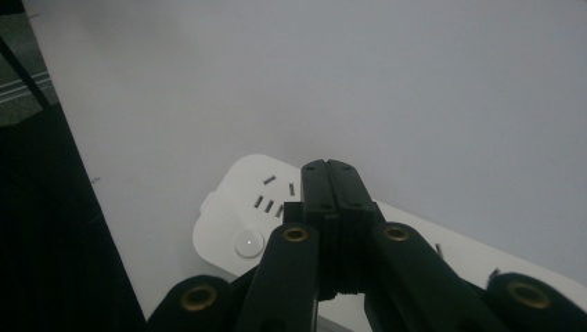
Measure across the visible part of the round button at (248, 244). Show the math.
Physical span ~ 1.4 cm
Endpoints: (239, 254), (260, 233)
Span in pixels = sqrt((260 - 239)**2 + (254 - 233)**2) = 30 px
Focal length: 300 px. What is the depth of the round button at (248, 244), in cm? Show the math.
Depth = focal length * physical span / span in pixels = 300 * 1.4 / 30 = 14.0 cm
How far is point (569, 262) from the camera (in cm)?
18.8
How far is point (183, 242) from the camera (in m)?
0.182
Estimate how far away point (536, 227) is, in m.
0.198
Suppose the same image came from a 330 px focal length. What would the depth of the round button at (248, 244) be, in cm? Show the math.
Depth = focal length * physical span / span in pixels = 330 * 1.4 / 30 = 15.4 cm
